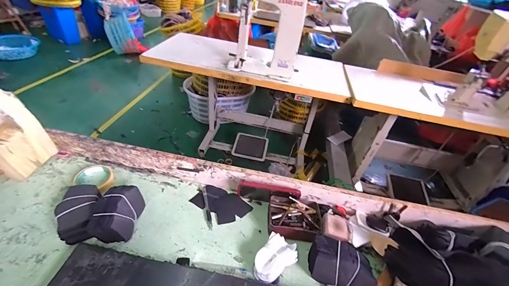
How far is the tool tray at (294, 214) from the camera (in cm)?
58.2
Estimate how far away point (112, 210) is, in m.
0.49
